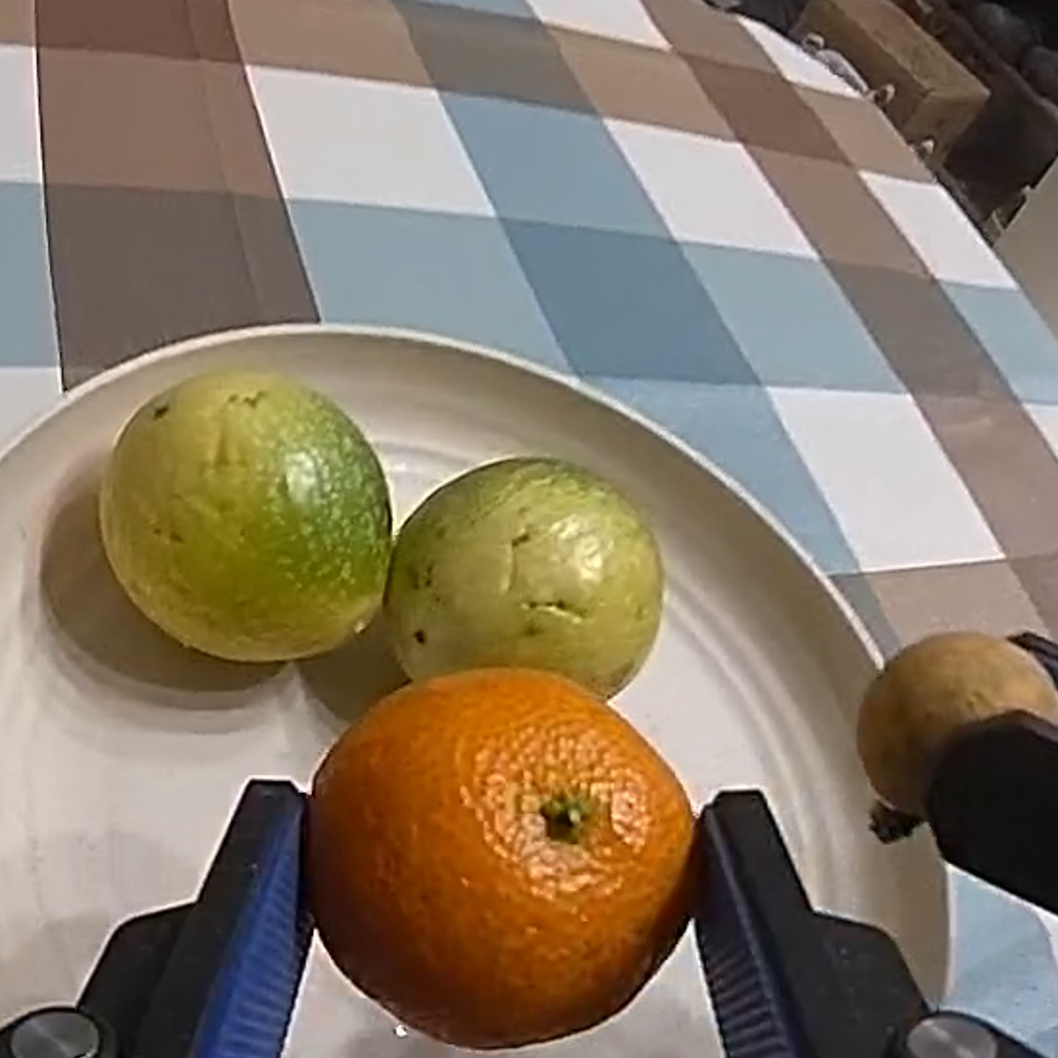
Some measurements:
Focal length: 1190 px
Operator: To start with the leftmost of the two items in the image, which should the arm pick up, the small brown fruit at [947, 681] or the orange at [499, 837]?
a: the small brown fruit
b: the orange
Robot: b
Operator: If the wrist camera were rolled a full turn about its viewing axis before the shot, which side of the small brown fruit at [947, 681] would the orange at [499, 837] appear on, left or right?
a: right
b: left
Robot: b
